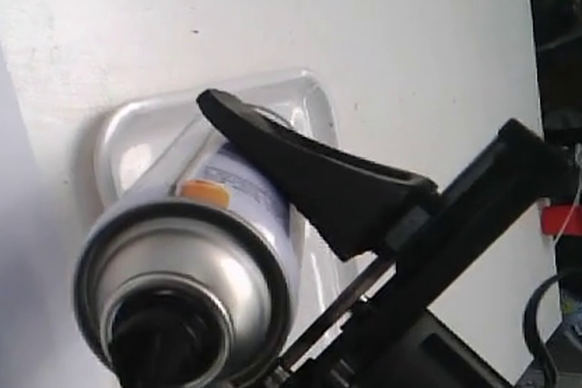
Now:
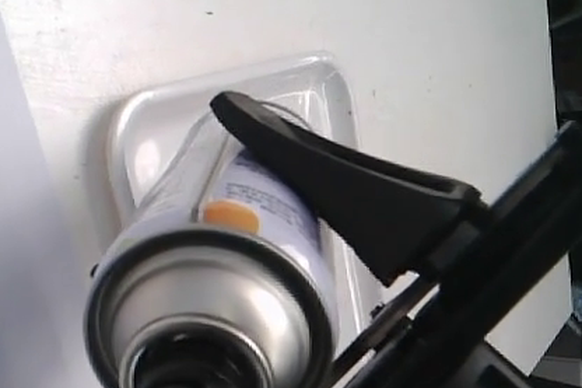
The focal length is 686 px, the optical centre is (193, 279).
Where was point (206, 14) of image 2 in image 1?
[192, 33]
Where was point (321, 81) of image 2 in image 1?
[302, 95]
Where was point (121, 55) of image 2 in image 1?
[110, 69]
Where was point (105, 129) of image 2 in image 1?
[94, 137]
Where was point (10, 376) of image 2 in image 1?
[3, 360]
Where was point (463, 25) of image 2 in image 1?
[447, 43]
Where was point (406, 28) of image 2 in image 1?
[388, 46]
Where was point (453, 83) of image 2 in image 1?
[437, 98]
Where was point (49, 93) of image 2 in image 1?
[42, 103]
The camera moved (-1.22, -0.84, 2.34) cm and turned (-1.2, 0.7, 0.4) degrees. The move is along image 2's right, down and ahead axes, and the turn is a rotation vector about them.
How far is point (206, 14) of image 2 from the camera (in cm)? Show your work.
Same point in image 1: (192, 33)
Lens distortion: small
Corrected for the turn = (192, 33) rotated by (1.2, -0.7, -0.4) degrees = (182, 17)
Disparity in x = 182 - 206 = -24 px
Pixels from centre = 182 - 193 = -11 px
Depth = (focal length * move right - pixels from centre * move ahead) / disparity = (686 * (-1.22) - (-11) * 2.34) / (-24) = (-836.92 - (-25.74)) / (-24) = -811.18 / (-24) = 33.8 cm
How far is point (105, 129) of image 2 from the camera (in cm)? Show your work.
Same point in image 1: (94, 137)
Lens distortion: small
Corrected for the turn = (94, 137) rotated by (1.2, -0.7, -0.4) degrees = (84, 122)
Disparity in x = 84 - 105 = -21 px
Pixels from centre = 84 - 193 = -109 px
Depth = (focal length * move right - pixels from centre * move ahead) / disparity = (686 * (-1.22) - (-109) * 2.34) / (-21) = (-836.92 - (-255.06)) / (-21) = -581.86 / (-21) = 27.7 cm
